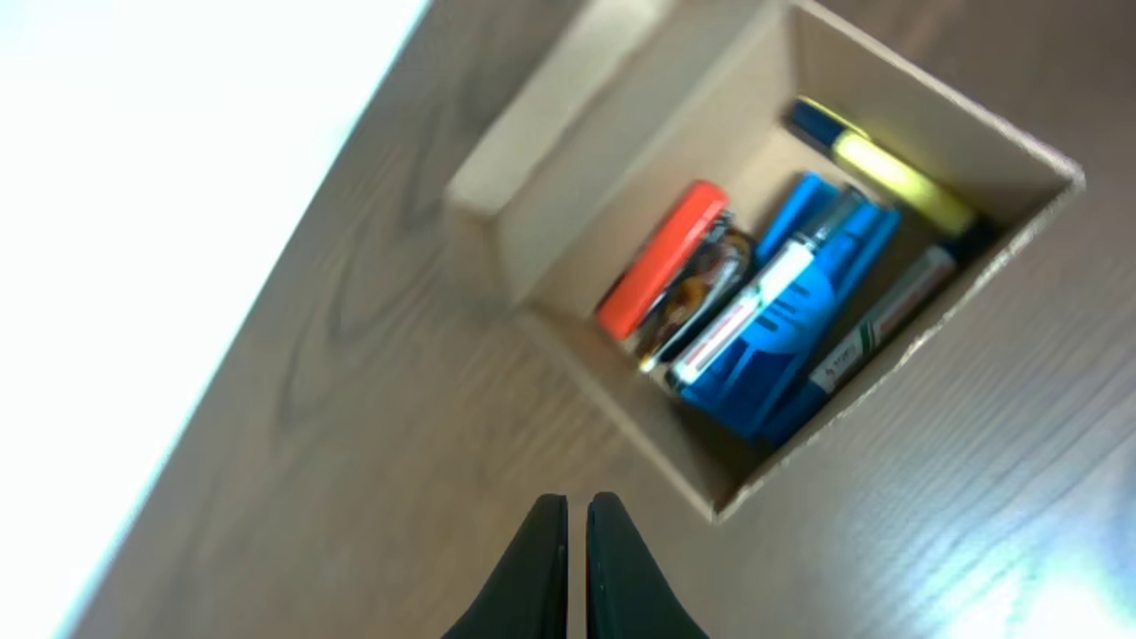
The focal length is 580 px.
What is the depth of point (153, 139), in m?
0.390
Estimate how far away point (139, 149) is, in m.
0.389
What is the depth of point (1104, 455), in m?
0.270
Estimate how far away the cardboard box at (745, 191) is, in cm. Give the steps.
True span: about 19.3 cm
Edge pixels: (571, 373), (883, 47)
Apparent span = sqrt((883 - 571)^2 + (373 - 47)^2) = 451 px
Depth = focal length * true span / apparent span = 580 * 19.3 / 451 = 24.8 cm
